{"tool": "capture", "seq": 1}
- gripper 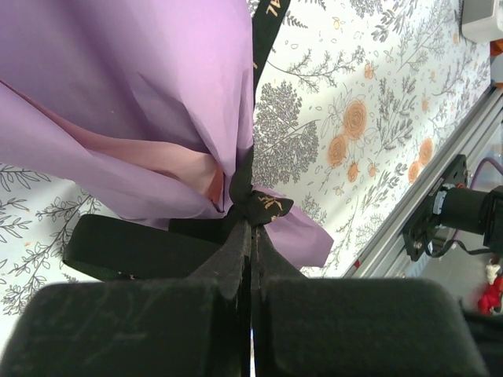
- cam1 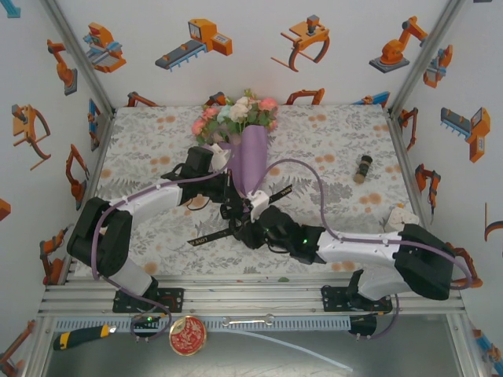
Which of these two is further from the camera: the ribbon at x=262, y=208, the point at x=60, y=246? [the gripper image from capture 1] the point at x=60, y=246
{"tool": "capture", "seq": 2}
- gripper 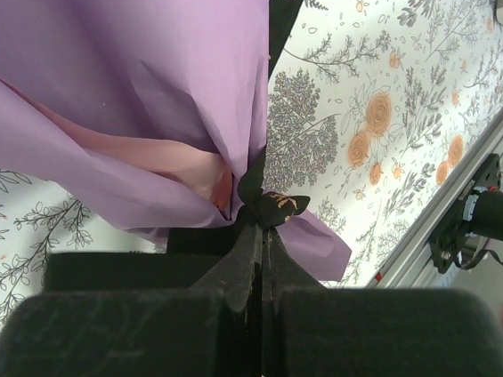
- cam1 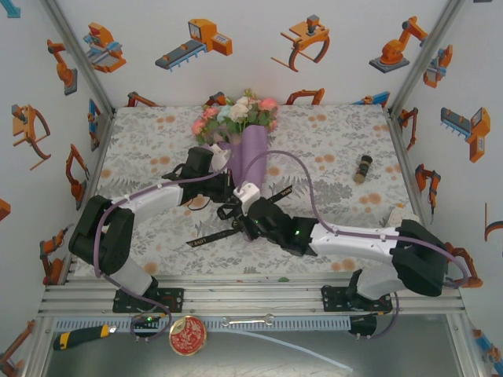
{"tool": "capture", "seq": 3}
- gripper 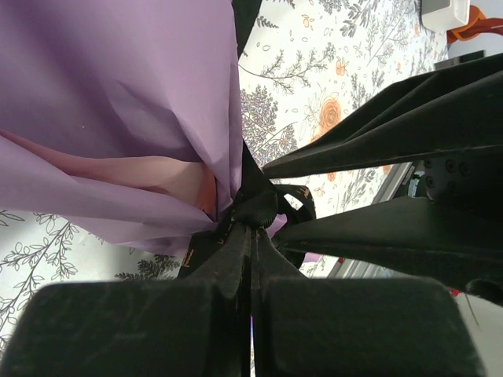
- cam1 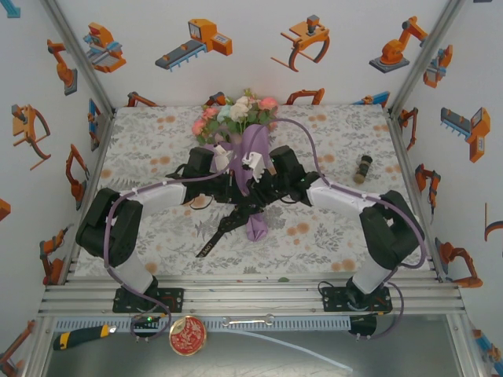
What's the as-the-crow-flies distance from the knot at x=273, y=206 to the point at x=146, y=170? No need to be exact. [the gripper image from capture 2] 54 mm
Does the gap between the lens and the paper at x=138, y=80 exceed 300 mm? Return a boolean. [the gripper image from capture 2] false
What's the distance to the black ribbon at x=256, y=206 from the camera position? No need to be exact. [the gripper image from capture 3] 140 mm
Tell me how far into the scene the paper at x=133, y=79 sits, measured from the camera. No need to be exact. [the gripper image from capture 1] 138 mm
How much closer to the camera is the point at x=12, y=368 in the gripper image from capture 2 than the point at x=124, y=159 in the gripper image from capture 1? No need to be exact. 114 mm
